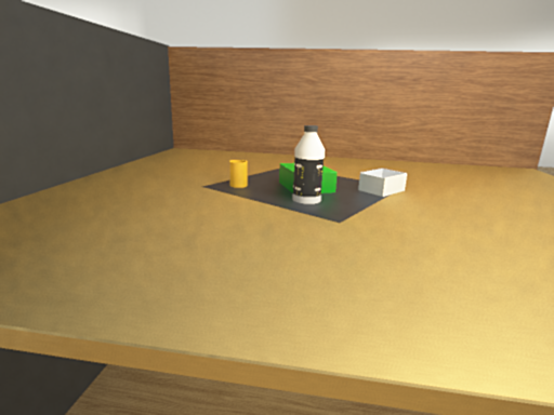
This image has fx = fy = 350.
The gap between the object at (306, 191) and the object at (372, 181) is 0.144 m.
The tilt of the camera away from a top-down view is 72°.
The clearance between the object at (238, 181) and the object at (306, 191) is 0.149 m.
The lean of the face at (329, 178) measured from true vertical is 0°.
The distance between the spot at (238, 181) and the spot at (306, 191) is 0.205 m.
